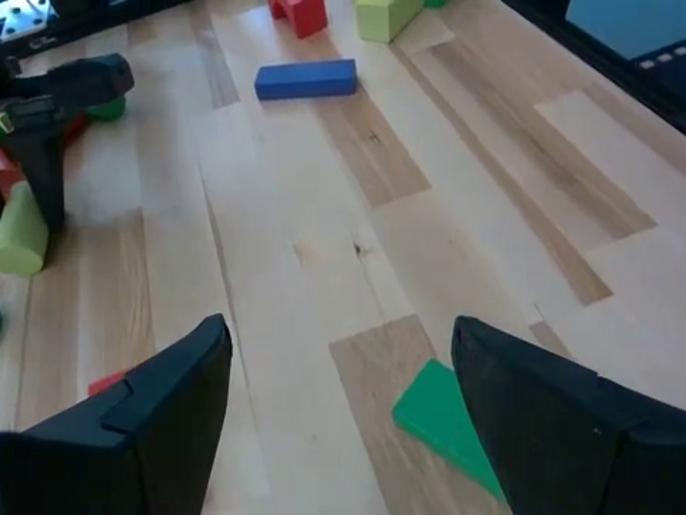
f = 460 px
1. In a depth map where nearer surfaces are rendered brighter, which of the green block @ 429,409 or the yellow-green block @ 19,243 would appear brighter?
the green block
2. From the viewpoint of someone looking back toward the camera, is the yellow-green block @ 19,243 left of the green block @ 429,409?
no
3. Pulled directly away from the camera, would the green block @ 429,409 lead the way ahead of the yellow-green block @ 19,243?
no
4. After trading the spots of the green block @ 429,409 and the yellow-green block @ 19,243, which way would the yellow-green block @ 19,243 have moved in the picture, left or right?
right
